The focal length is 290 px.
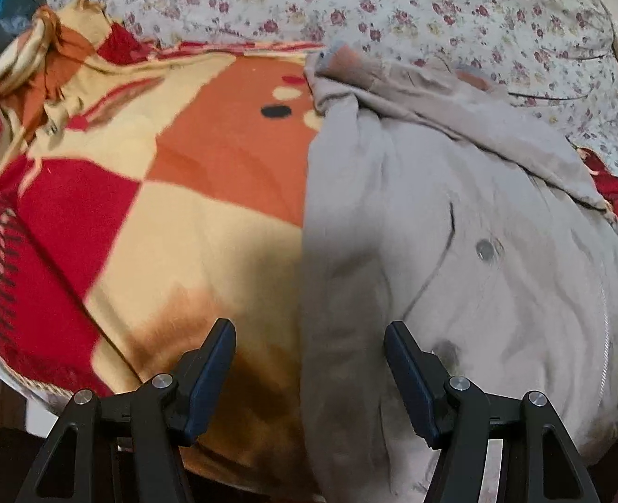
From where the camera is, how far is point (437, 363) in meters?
0.09

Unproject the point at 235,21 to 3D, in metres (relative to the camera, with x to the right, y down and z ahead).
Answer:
(-0.122, -0.385, 0.357)

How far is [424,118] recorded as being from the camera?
0.717 feet

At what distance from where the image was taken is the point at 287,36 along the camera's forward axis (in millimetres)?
375

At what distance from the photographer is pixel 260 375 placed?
125 mm

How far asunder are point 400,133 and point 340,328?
6.39 inches

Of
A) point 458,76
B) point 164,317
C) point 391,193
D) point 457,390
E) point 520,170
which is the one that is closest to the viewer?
point 457,390

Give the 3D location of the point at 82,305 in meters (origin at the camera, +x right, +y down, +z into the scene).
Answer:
(-0.119, 0.027, 0.115)

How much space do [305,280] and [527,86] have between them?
1.968ft

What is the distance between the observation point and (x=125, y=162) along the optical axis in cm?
17.5

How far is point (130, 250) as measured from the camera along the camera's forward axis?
144mm

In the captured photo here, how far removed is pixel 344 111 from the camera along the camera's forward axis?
20.0cm

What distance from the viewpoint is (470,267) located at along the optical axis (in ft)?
0.51

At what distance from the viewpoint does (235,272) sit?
0.15 meters

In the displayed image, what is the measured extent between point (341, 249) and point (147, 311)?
10.5 cm

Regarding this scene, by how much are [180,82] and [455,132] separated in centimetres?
28.5

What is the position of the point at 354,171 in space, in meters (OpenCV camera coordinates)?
(0.028, -0.050, 0.173)

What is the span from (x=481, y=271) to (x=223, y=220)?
0.522 ft

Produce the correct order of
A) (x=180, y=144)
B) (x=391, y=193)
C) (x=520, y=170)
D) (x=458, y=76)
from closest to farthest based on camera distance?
(x=391, y=193), (x=180, y=144), (x=520, y=170), (x=458, y=76)

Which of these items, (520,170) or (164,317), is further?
(520,170)

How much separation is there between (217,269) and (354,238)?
7.4 centimetres

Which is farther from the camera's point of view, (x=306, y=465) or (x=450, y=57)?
(x=450, y=57)

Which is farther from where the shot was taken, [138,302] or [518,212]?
[518,212]
